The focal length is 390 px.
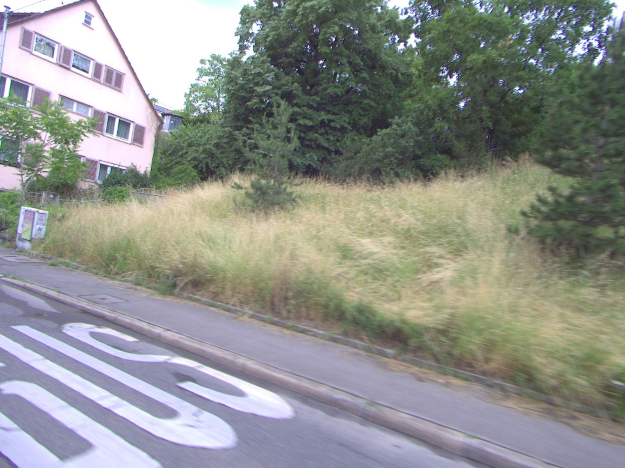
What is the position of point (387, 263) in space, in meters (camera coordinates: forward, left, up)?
(8.34, -1.62, -0.62)

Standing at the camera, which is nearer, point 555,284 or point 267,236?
point 555,284

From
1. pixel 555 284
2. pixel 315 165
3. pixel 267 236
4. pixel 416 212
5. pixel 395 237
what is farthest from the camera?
pixel 315 165

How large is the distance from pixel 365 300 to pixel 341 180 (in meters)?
18.1

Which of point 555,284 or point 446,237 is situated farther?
point 446,237

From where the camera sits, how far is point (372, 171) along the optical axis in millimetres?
22159

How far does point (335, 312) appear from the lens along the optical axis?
6.27m

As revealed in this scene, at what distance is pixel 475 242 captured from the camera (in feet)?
29.3

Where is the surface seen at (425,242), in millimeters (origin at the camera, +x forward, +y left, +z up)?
(9993, -2930, -220)

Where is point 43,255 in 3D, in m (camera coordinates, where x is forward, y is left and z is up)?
(11.42, 7.92, -0.61)

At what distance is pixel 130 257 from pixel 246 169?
1433 cm

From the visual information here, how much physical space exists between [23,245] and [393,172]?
17.4 meters

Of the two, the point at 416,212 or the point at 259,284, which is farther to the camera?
the point at 416,212

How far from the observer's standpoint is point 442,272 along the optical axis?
8290 mm

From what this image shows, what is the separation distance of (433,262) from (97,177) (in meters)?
22.6

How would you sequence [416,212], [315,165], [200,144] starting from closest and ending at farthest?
[416,212]
[315,165]
[200,144]

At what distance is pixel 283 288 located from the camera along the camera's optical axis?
6.81m

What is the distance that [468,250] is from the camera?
9.37 meters

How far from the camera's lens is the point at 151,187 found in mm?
26601

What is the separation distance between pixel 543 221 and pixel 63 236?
12.7 metres

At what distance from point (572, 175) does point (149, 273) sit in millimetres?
9680

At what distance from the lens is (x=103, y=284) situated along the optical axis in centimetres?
871

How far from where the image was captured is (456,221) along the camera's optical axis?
32.4 feet
